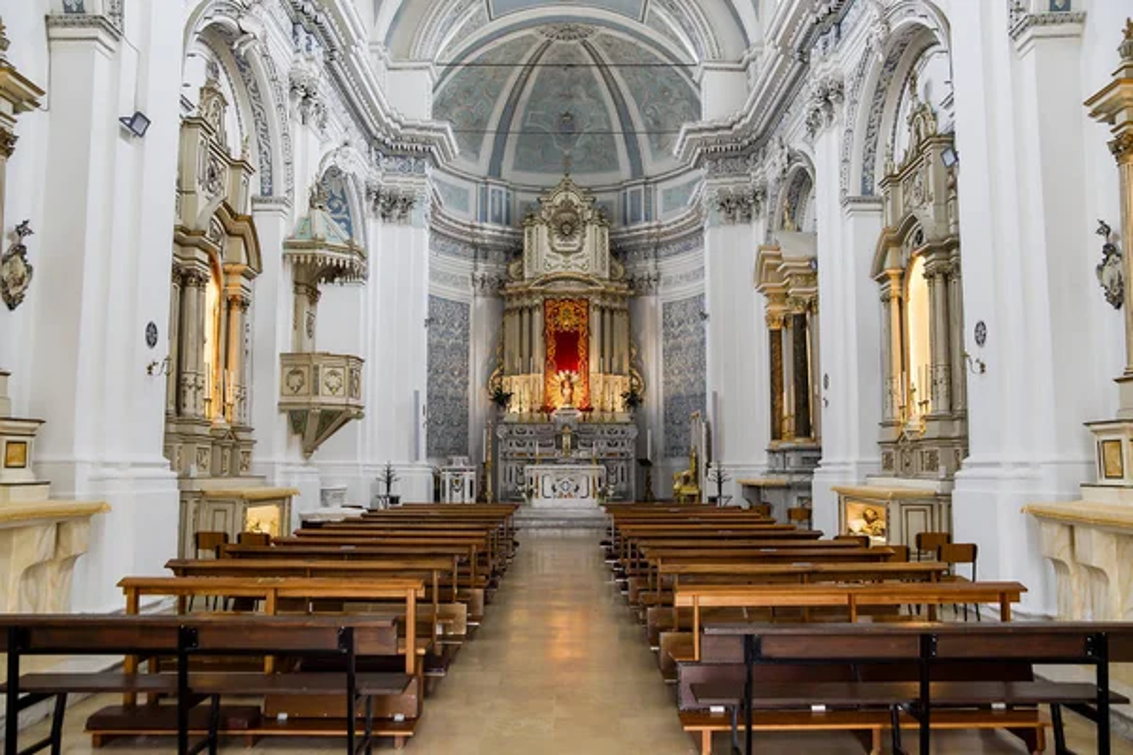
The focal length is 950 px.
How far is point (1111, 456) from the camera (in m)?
6.527
